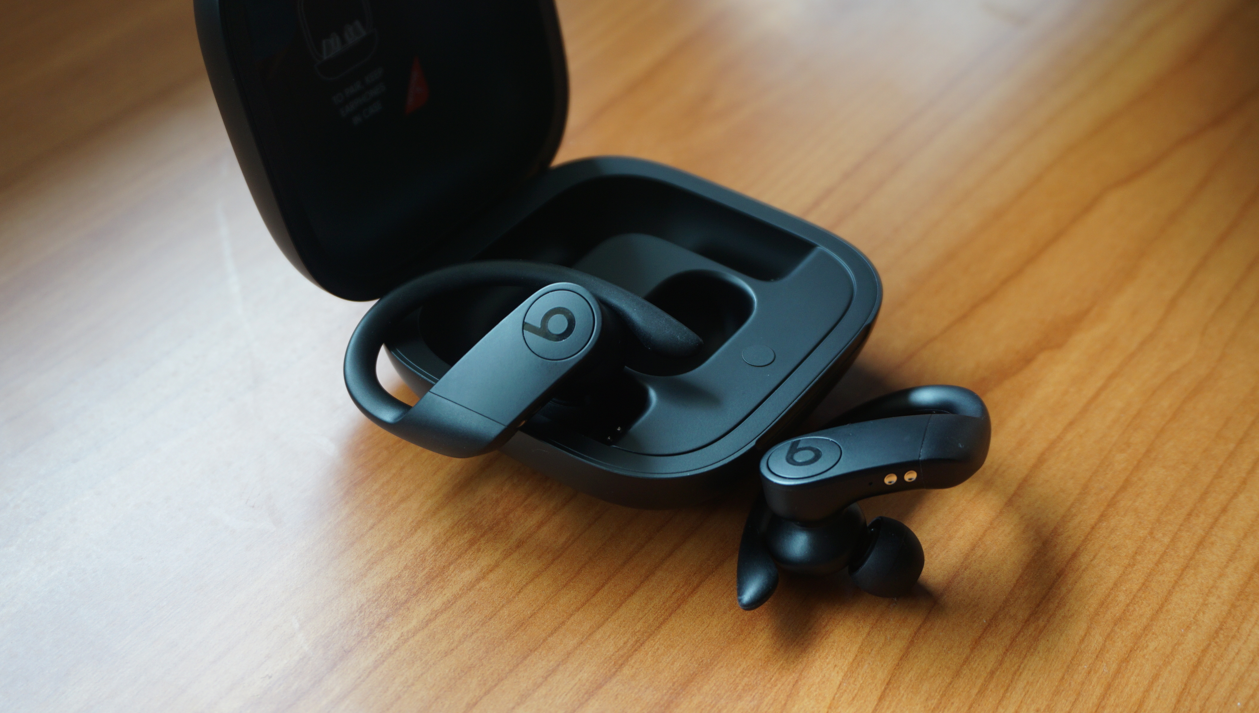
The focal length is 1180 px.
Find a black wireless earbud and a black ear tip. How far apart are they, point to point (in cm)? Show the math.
Black wireless earbud: pixel (506, 352), depth ~ 20.0 cm
Black ear tip: pixel (888, 559), depth ~ 19.9 cm
Offset across the image ~ 7.3 cm
Depth offset = 20.0 - 19.9 = 0.1 cm
Total distance = sqrt(offset across the image**2 + depth offset**2) = sqrt(7.3**2 + 0.1**2) = 7.3 cm
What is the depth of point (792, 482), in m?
0.19
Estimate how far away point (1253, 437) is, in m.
0.23
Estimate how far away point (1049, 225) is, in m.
0.28
